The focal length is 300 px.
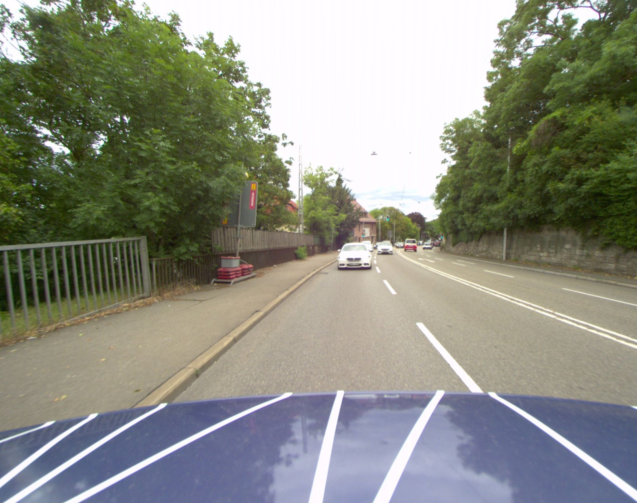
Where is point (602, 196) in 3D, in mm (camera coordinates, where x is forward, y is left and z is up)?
(11783, -12345, 2356)

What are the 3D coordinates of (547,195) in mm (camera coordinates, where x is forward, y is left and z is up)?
(15477, -12876, 3123)

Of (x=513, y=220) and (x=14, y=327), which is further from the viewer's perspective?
(x=513, y=220)

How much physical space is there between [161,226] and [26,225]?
2.77 m

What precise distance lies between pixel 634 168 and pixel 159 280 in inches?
632

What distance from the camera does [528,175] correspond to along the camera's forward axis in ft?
56.4

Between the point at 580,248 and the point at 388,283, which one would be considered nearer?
the point at 388,283

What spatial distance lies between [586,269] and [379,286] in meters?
11.4

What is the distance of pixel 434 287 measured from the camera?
32.7 ft

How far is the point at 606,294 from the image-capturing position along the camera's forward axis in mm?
8852

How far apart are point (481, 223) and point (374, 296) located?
67.4ft

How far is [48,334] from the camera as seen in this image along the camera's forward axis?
16.4 ft

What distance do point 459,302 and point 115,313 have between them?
776 centimetres

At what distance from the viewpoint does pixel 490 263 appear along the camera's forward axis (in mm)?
21384

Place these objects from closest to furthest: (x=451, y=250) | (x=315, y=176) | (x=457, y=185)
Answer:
(x=315, y=176)
(x=457, y=185)
(x=451, y=250)

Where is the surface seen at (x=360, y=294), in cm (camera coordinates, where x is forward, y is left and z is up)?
(919, -134, -133)

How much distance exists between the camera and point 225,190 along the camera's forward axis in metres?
7.30

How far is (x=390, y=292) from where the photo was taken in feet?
30.5

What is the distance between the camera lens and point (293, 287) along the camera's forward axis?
33.5 ft

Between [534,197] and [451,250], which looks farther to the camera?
[451,250]

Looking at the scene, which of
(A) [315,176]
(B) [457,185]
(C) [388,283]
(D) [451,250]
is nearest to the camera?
(C) [388,283]

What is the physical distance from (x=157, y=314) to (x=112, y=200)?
2.62 metres

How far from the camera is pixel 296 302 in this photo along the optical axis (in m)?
8.25
